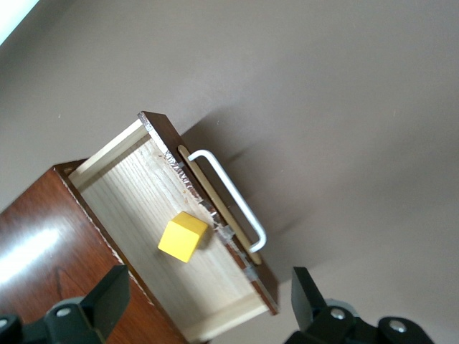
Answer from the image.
Putting the handle into the spot the block at (x=182, y=236) currently occupies means moving it which way in the image, right or left? left
To make the block at (x=182, y=236) bump the handle by a sideways shove, should the shove go leftward or rightward, as the camera sees it? rightward
